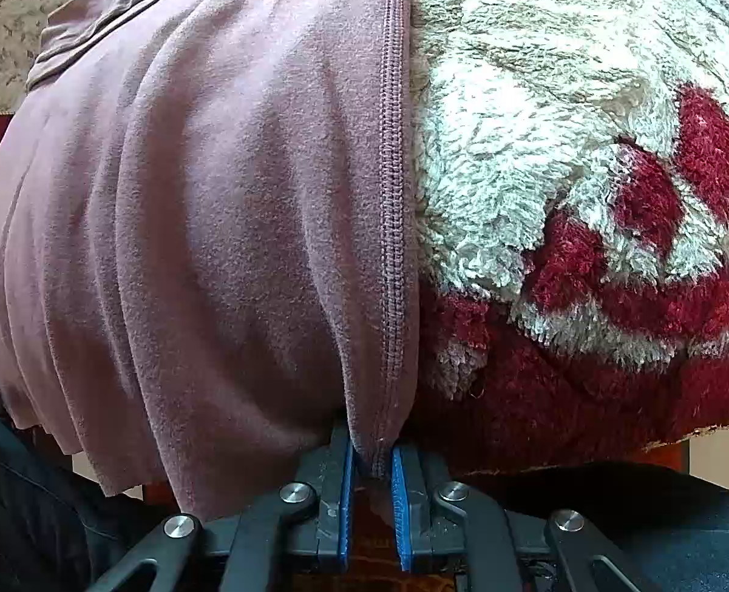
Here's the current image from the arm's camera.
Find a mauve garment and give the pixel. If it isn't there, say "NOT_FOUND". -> (215, 210)
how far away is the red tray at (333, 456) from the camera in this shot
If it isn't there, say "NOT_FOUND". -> NOT_FOUND
